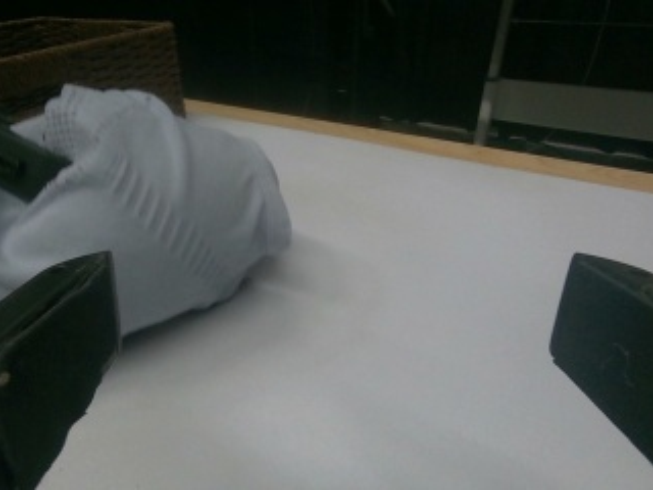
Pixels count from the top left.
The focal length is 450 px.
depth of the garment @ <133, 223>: 7.6 in
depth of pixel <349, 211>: 14.7 in
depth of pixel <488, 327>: 10.3 in
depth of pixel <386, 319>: 10.5 in
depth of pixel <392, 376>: 9.1 in
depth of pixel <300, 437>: 8.0 in
